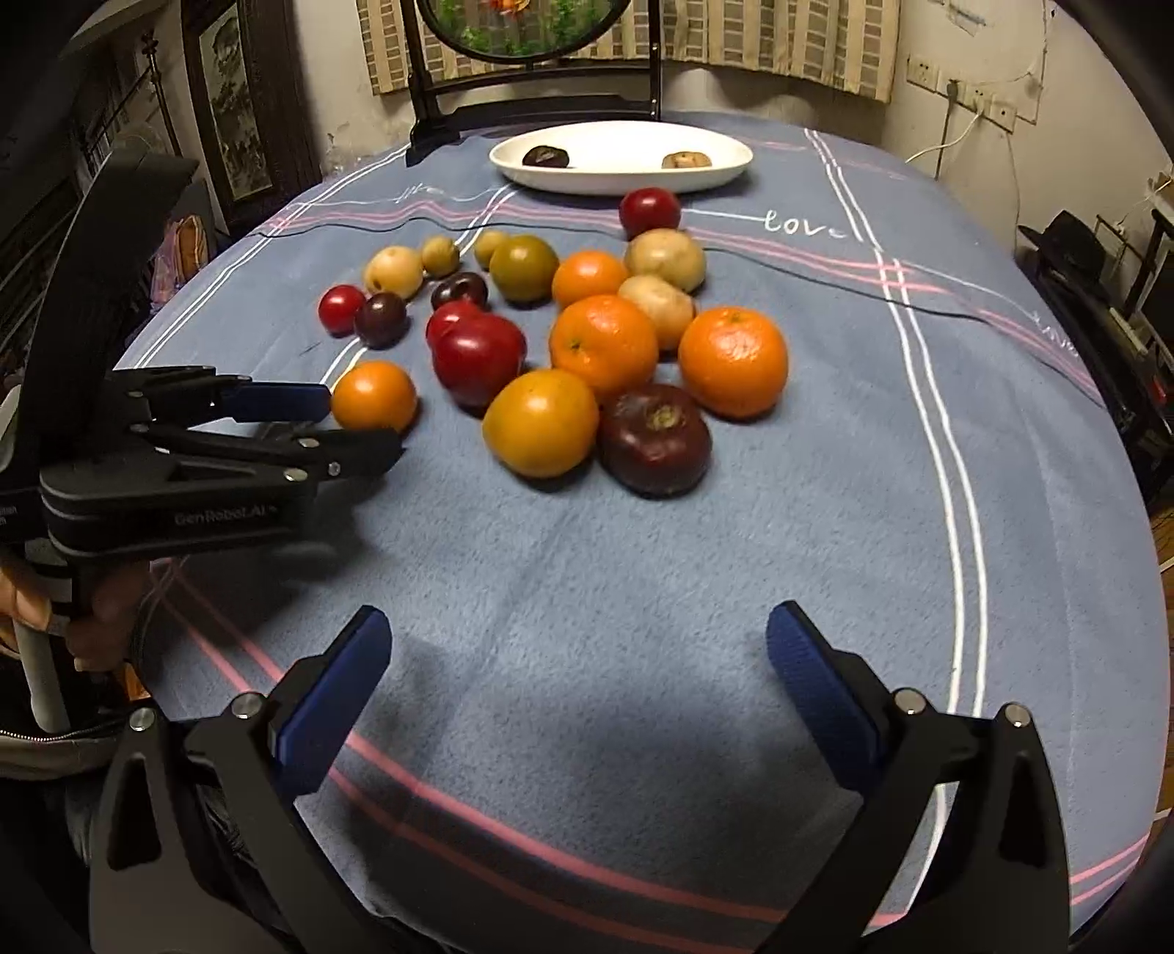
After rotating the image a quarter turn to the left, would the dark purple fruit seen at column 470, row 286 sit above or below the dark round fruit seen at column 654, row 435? below
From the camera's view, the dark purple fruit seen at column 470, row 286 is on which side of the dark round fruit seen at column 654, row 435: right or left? left
